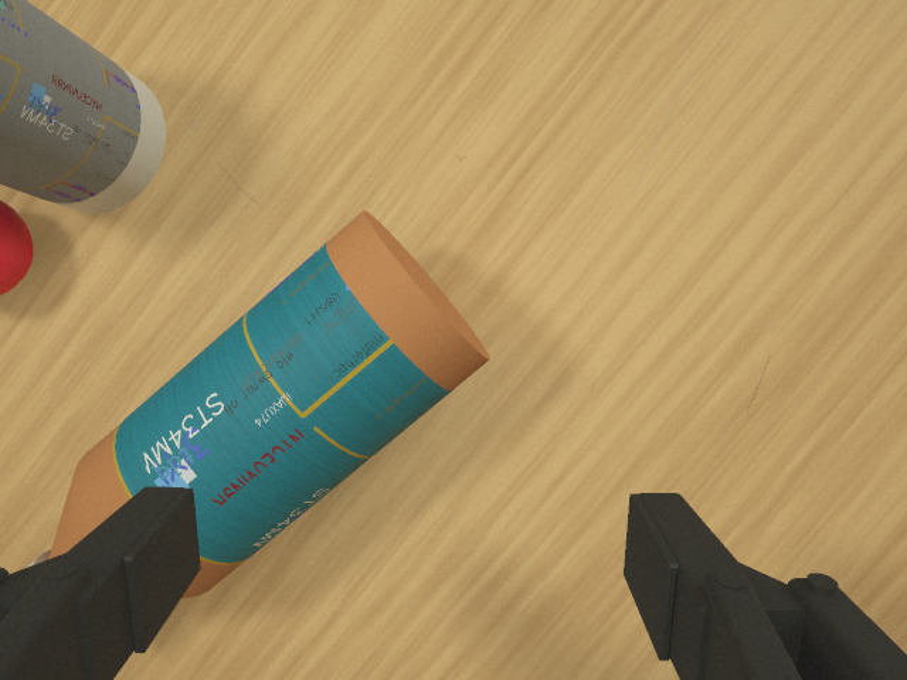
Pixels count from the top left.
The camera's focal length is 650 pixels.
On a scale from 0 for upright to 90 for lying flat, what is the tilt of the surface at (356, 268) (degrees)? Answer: roughly 72 deg
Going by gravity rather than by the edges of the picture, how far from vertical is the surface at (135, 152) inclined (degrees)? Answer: roughly 1 deg
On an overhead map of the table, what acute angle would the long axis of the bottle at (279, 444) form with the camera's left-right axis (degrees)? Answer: roughly 39 deg
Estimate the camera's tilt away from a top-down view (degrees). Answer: roughly 12 deg
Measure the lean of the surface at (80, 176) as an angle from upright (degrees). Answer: roughly 0 deg
